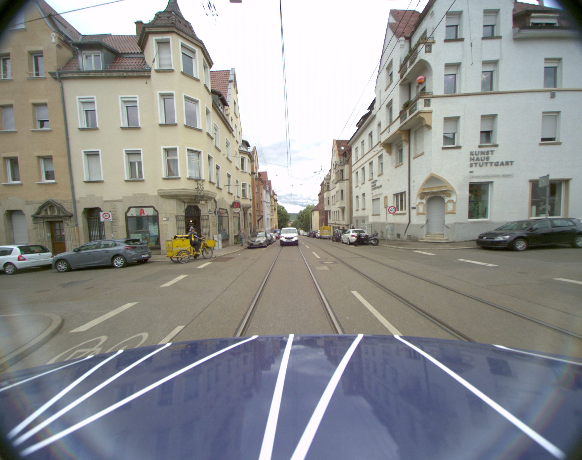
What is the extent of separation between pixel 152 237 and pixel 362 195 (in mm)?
22247

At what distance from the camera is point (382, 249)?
14728 mm

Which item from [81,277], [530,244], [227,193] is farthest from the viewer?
[227,193]

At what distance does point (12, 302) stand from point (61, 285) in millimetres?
1534

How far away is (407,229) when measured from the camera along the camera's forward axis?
15.9 meters

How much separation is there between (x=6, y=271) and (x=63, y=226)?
4239 mm

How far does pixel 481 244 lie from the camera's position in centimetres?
1036

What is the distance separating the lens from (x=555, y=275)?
19.8 ft

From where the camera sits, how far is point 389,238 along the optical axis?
1817 cm

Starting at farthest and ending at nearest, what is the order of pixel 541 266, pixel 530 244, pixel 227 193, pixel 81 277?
pixel 227 193
pixel 530 244
pixel 81 277
pixel 541 266

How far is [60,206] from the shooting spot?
1307 cm

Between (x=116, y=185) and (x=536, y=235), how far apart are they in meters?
22.8

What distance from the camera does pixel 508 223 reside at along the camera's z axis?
42.4 ft

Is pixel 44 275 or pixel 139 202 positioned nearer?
pixel 44 275

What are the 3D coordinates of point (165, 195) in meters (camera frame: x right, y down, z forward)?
(-7.88, -2.29, 12.73)

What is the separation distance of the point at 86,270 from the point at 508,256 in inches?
815

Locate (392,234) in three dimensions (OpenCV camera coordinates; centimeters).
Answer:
(875, 20, 1788)

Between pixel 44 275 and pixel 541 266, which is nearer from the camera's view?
pixel 541 266

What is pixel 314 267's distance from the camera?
8891mm

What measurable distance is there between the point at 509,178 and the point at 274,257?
606 inches

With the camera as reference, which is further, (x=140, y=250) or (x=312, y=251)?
(x=312, y=251)

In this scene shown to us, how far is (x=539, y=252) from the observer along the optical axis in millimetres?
9743

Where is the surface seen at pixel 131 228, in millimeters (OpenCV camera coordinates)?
(-10840, -261, 13771)
